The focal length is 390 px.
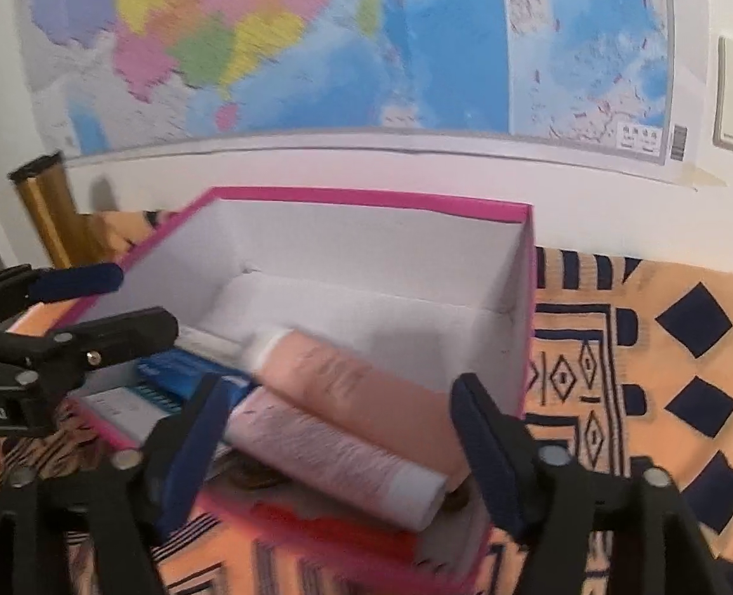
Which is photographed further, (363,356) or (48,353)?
(363,356)

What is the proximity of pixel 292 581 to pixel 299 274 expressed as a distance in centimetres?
27.9

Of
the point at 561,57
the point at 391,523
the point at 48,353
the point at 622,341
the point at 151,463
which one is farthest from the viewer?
the point at 622,341

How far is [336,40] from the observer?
0.880 feet

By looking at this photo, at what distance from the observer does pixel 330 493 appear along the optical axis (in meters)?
0.19

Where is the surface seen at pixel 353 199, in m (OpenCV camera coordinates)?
(-0.010, -0.078, 0.303)

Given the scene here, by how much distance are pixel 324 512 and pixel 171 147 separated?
0.42 meters

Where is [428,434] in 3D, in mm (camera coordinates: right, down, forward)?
(36, 79, 214)

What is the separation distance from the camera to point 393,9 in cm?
23.7

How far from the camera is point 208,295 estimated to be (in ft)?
1.21

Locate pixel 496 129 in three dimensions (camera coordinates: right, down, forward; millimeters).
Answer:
(102, -127, 270)

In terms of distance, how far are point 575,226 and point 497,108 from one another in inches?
4.55

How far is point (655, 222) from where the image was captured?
254 mm

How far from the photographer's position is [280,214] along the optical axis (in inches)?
13.38

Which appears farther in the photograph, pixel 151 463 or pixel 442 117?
pixel 442 117

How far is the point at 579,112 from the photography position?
234mm

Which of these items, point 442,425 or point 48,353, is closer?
point 48,353

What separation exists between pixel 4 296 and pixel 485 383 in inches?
12.13

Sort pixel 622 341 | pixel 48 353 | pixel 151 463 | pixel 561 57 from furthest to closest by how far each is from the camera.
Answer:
pixel 622 341 > pixel 561 57 > pixel 48 353 > pixel 151 463

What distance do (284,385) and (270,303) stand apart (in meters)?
0.14

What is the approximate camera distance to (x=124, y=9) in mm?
297

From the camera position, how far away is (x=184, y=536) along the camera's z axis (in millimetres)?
198

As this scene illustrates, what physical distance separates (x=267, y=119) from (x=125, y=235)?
29.8cm
